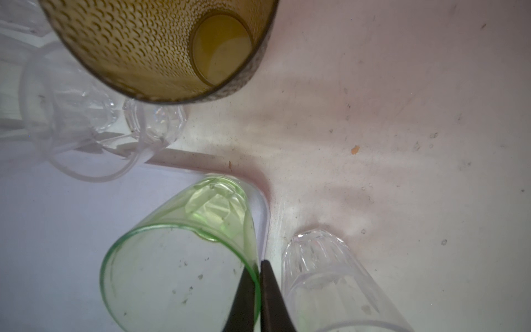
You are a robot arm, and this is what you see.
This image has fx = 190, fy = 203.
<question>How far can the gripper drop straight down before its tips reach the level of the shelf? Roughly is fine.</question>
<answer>Around 0.08 m</answer>
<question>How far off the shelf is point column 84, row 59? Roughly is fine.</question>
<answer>Around 0.10 m</answer>
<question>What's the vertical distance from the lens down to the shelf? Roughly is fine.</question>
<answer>Around 0.16 m</answer>
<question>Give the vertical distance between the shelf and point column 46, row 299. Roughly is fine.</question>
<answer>Around 0.00 m</answer>
